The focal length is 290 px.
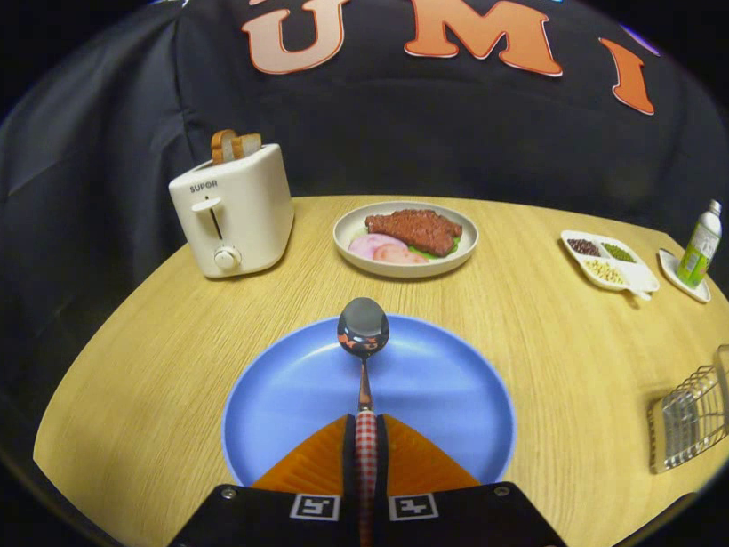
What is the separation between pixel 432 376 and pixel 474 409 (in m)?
0.048

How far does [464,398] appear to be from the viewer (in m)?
0.196

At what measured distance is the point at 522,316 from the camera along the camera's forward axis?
0.279 metres

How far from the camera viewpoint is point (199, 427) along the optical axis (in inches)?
7.24

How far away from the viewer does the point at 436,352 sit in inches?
9.28

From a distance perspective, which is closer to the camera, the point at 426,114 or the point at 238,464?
the point at 238,464

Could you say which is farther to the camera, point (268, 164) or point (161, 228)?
point (161, 228)

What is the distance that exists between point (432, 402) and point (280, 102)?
0.791 meters

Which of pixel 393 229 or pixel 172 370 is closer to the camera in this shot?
pixel 172 370

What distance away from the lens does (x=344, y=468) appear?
0.083 m

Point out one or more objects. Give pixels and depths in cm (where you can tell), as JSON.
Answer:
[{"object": "pale wooden counter", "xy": [147, 368], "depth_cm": 23.8}, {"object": "round blue plate", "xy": [289, 395], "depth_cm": 20.8}, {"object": "green-labelled bottle", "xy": [700, 244]}, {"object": "silver wire cutlery holder", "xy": [693, 408]}, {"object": "shiny metal spoon", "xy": [363, 328], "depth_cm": 18.3}]

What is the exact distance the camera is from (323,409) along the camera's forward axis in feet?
0.652

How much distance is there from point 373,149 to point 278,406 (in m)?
0.642

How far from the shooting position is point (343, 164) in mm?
683

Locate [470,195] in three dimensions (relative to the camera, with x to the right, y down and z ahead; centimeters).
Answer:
(25.1, -21.9, 64.3)

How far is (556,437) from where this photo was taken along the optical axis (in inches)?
6.14

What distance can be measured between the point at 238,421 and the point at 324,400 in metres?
0.071

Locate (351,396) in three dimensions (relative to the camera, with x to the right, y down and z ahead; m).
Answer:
(-0.010, 0.109, 0.208)
